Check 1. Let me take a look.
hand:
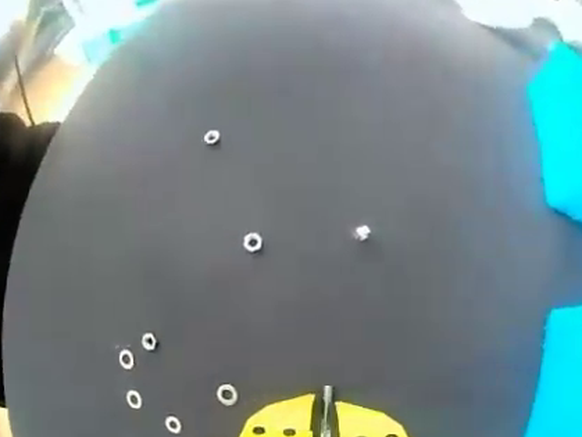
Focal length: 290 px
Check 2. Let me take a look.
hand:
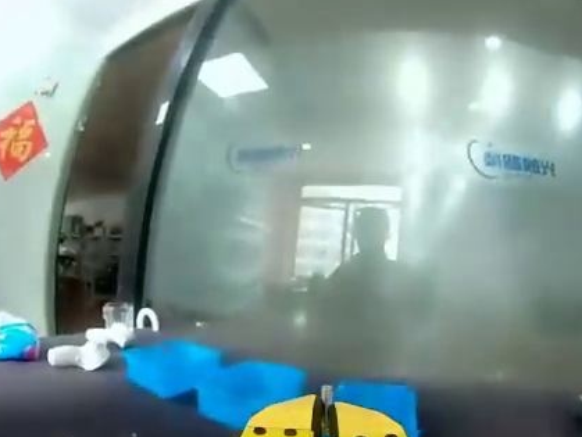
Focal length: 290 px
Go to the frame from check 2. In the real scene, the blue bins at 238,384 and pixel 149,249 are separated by 63.9 centimeters, point to point.
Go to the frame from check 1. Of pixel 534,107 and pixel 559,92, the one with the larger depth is pixel 534,107.
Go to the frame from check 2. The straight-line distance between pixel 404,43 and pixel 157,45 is 129.0 centimeters.
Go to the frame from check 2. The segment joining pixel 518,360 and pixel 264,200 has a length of 74.9 centimeters.
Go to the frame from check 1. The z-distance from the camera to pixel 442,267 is 12.4 centimeters.
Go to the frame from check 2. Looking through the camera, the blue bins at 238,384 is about 43.8 centimeters away.
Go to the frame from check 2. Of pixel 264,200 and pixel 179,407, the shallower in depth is pixel 179,407.
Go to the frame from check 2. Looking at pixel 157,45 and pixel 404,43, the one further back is pixel 157,45.
